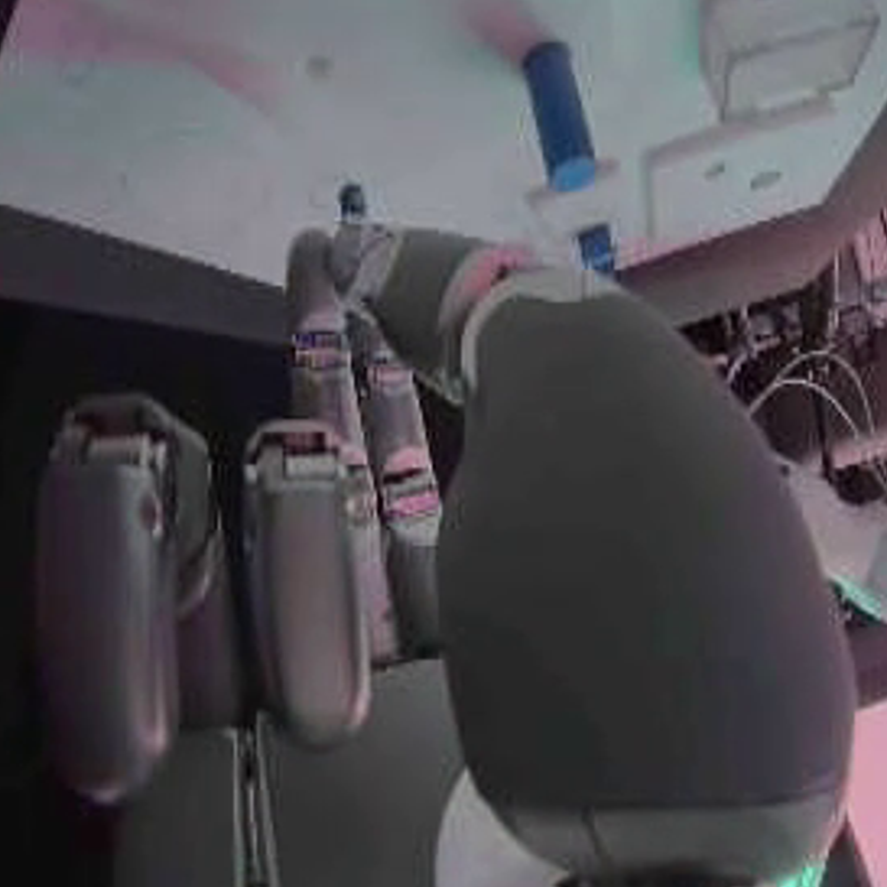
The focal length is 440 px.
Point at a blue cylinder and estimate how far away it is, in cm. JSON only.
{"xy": [553, 89], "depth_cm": 12.1}
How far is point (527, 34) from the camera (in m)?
0.12
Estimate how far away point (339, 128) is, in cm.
15.1
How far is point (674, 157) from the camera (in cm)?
20.7
